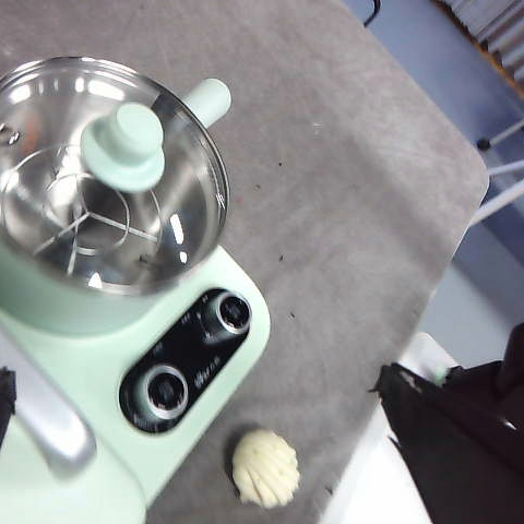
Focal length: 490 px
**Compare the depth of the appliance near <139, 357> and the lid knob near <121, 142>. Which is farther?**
appliance

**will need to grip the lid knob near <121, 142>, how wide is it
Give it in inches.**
1.7

